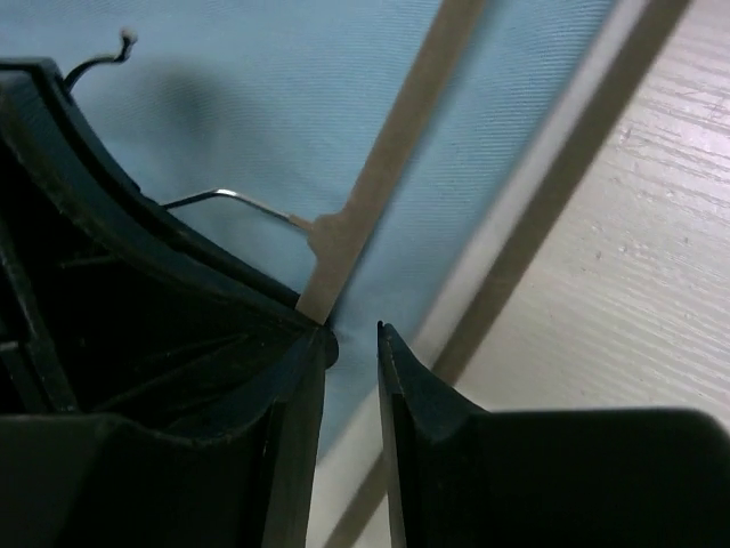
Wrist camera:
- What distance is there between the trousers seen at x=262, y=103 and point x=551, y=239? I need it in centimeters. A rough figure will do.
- 13 cm
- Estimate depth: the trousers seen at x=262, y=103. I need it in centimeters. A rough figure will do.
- 19 cm
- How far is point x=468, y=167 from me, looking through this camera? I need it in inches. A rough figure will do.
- 6 in
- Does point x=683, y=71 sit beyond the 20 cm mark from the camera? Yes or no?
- no
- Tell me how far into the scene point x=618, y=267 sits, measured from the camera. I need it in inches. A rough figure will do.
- 6 in
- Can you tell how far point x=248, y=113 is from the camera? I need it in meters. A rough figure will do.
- 0.19 m
